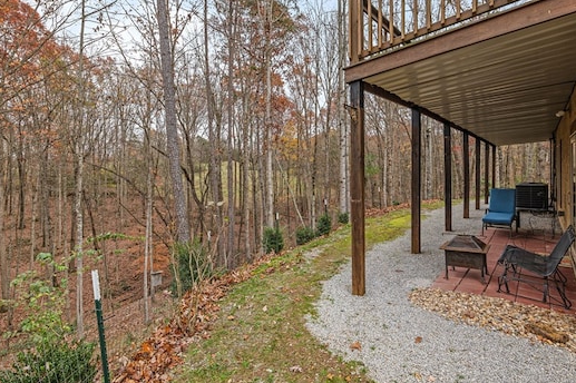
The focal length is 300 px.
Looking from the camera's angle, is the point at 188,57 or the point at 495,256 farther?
the point at 188,57

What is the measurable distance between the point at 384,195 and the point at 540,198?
7179 mm

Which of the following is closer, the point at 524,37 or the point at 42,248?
the point at 524,37

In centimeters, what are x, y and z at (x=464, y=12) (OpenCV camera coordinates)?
(184, -187, 301)

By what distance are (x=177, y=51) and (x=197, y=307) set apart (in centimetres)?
890

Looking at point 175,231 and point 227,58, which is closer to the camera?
point 175,231

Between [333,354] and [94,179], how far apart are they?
14.5m

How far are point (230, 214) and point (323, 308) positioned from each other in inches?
251

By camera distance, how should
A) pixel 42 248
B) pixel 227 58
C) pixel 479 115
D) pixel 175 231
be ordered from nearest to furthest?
pixel 479 115, pixel 175 231, pixel 227 58, pixel 42 248

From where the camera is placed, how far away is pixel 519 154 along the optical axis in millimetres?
23399

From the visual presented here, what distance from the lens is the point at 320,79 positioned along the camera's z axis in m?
14.5

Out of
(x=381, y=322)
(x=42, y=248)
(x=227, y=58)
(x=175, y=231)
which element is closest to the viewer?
(x=381, y=322)

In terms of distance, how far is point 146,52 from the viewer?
9321 millimetres

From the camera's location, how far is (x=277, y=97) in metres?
13.9

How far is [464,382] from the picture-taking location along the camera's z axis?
7.90 feet

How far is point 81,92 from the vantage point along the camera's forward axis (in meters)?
8.29

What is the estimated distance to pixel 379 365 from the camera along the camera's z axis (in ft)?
8.84

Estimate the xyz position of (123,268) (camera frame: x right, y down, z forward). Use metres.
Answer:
(-7.54, 3.51, 13.98)

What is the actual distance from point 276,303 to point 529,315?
9.67 ft

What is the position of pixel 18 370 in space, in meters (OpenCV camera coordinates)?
(-2.17, 1.43, 2.51)

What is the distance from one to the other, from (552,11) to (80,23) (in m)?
9.65

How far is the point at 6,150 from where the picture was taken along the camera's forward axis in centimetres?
1115

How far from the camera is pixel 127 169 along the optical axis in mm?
16384
